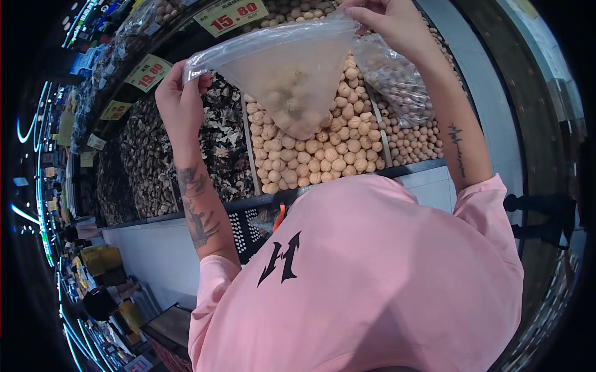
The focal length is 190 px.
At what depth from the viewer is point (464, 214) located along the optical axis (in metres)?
0.202

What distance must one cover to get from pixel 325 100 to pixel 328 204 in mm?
240

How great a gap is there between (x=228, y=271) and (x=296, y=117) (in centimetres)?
40.8

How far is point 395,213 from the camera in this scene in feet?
0.806

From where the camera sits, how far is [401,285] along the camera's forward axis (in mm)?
143

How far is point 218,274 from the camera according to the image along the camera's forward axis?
25.2 cm

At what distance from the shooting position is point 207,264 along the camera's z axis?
284mm

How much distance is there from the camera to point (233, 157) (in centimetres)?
57.4

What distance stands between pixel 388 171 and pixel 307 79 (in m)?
0.339

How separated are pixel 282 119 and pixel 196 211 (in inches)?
11.03

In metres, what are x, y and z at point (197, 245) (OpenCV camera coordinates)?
(-0.197, 0.116, 0.301)

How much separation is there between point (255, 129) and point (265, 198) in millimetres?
218

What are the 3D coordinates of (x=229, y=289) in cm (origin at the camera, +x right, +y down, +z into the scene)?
(-10.0, 14.7, 21.8)

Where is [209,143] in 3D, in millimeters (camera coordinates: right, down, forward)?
(-306, -128, 560)

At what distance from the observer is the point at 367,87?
47.8 centimetres

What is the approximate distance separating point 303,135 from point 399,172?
0.298 m

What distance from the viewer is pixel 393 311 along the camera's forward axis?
12.5 centimetres

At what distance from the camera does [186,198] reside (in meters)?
0.257
